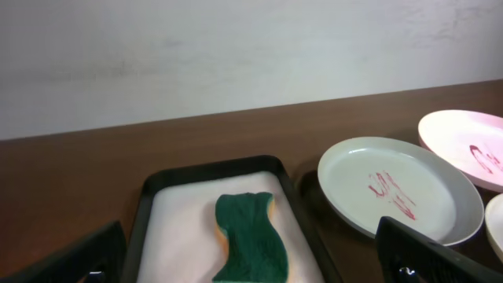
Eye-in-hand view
how much further forward from fingertips to the pale round shallow plate at (x=385, y=178)
9.0 inches

From the wrist camera's point of view, how high or low is the green sponge relative to the gripper's aim?
5.3 inches down

With 6.7 inches more along my pointing direction, would I still be short of the green sponge? Answer yes or no.
no

To get my fingers lined up with the green sponge, which way and how far do I move sideways?
0.2 inches to the right

Side of the pale round shallow plate at (x=385, y=178) with respect to the end effector: left or right?
right

